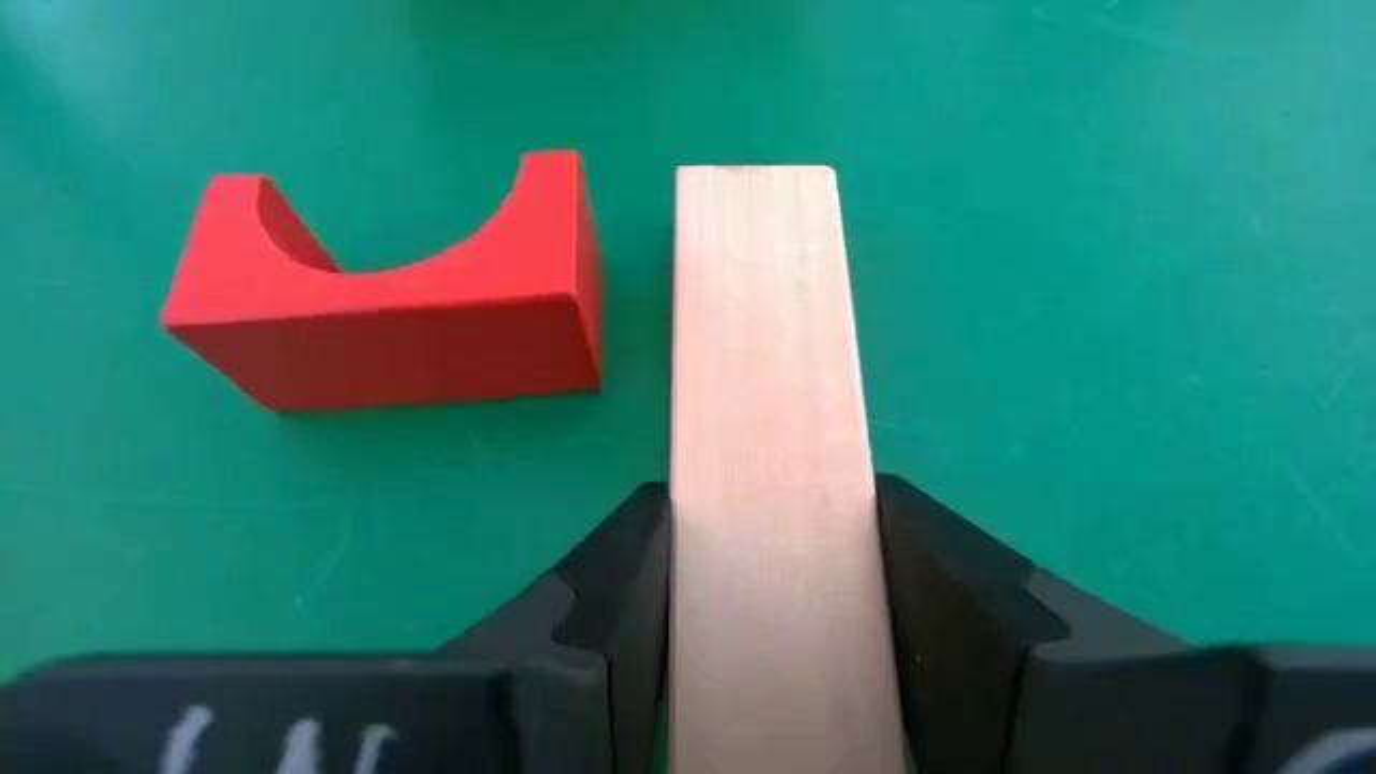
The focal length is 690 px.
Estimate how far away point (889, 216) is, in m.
0.14
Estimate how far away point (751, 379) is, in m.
0.10
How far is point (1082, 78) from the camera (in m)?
0.15
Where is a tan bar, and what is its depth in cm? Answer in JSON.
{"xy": [753, 366], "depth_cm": 10.2}
